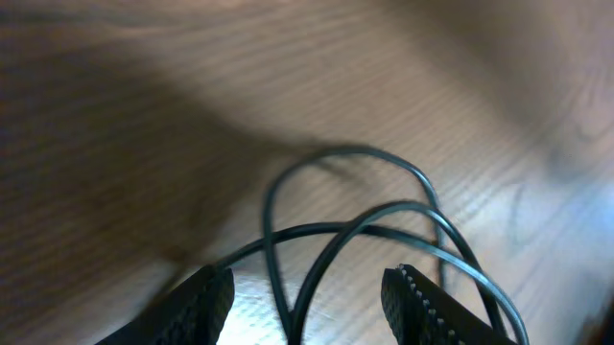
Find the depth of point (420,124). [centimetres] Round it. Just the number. 20
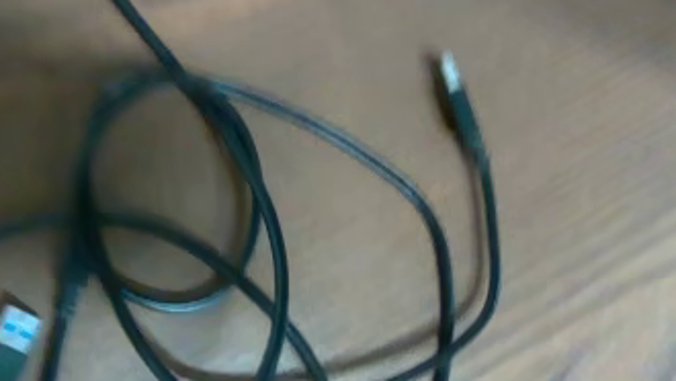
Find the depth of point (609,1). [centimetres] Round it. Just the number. 31
